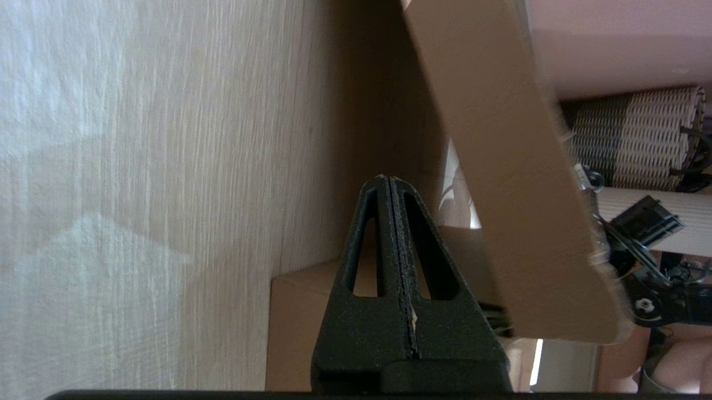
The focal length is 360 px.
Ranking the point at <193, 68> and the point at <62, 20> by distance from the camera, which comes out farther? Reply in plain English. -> Probably the point at <193, 68>.
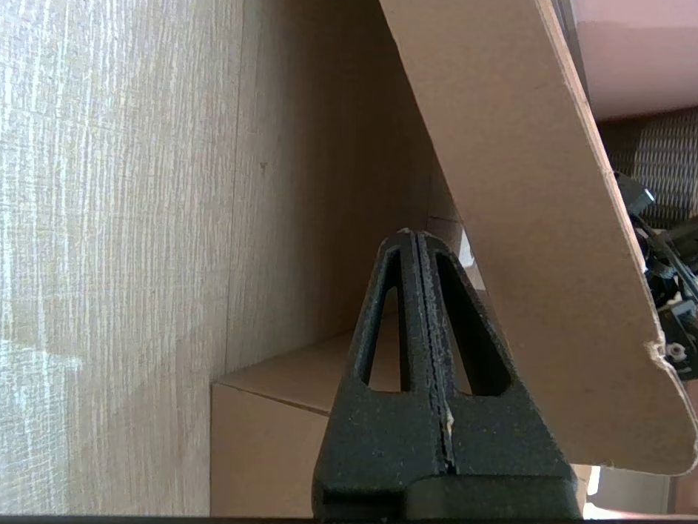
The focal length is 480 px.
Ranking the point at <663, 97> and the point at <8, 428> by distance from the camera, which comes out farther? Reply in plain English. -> Probably the point at <663, 97>.
